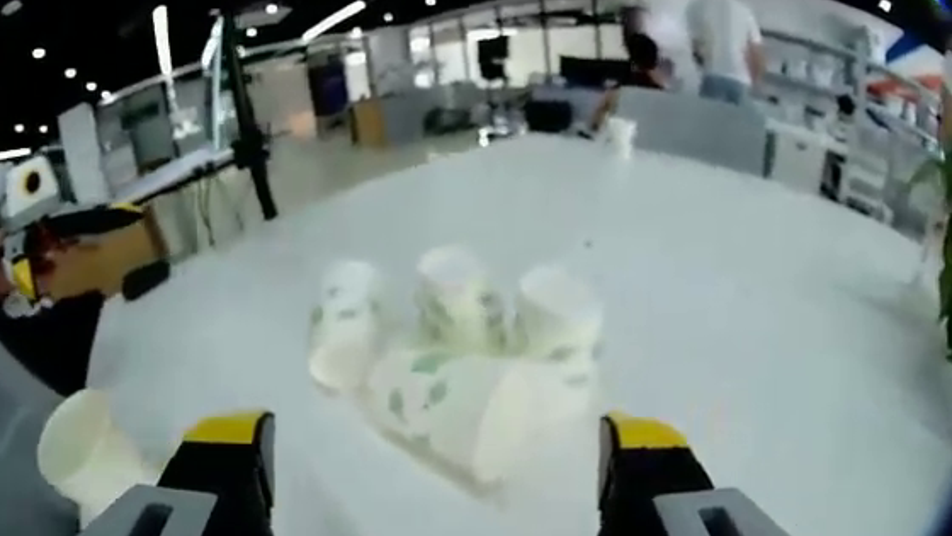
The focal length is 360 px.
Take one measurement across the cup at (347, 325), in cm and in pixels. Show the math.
Real size ≈ 10.3 cm
Edges: (347, 261), (347, 392)
Apparent size = 392 - 261 = 131 px
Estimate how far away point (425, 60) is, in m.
5.45
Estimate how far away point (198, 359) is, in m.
0.30
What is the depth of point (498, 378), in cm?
16.8
